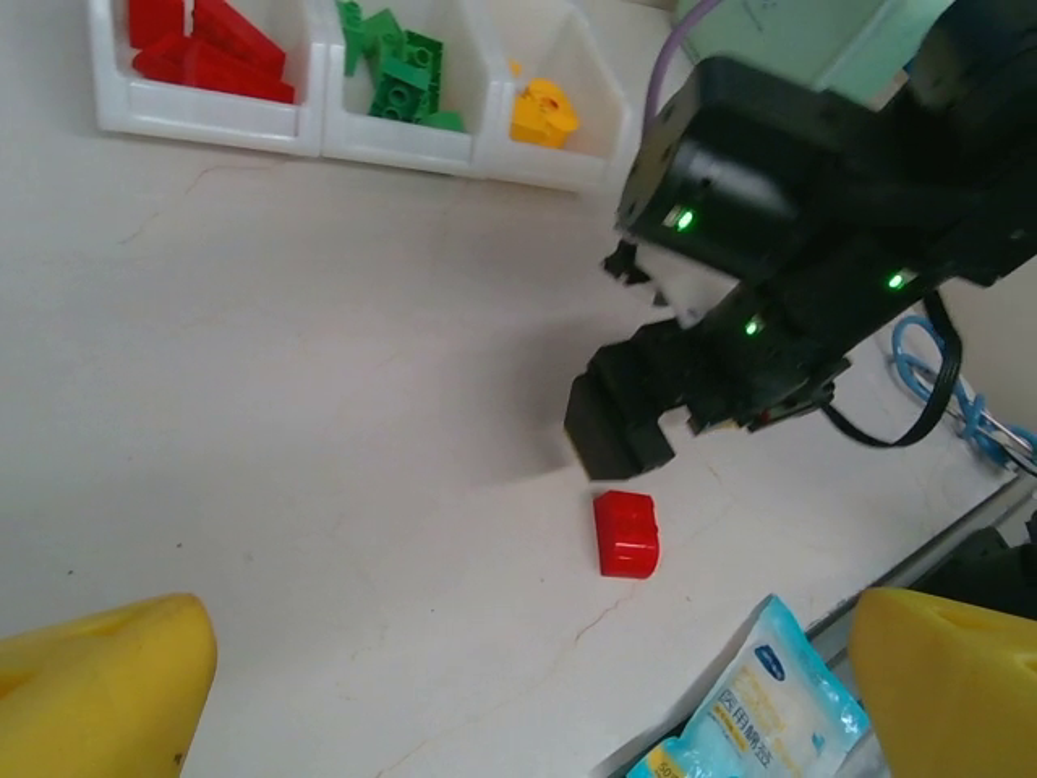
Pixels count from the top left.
A speaker who always confuses left and right asks for 'the right one' of the green lego @ (358, 36) and the red lego @ (624, 514) in this picture. Which do they actually want, the green lego @ (358, 36) or the red lego @ (624, 514)?
=> the green lego
Which is horizontally closer to the image's right edge, the green lego @ (358, 36) or the red lego @ (624, 514)?
=> the red lego
